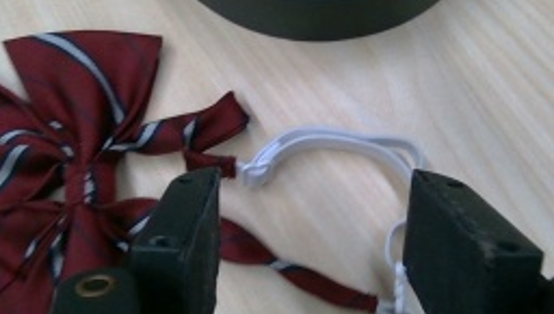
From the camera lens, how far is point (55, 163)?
0.173m

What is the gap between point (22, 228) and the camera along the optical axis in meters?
0.169

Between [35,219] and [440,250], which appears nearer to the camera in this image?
[440,250]

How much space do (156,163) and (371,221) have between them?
85 mm

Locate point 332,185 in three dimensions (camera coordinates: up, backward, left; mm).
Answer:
(-11, -181, -21)

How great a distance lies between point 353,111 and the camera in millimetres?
188

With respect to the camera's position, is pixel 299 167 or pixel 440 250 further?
pixel 299 167

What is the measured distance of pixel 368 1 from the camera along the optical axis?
0.173 m

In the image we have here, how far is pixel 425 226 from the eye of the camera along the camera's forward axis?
0.310 feet

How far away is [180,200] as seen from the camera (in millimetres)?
87

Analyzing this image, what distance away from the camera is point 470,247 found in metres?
0.076

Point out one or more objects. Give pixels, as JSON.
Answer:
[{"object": "bow tie", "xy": [14, 169]}]

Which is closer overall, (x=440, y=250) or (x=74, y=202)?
(x=440, y=250)

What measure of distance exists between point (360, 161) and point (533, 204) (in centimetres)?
6.6

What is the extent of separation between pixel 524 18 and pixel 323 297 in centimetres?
14.1

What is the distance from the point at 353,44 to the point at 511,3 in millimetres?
69

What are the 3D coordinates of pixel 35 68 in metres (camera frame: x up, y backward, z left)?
(0.035, -0.182, 0.094)

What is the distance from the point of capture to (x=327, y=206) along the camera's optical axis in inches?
7.02
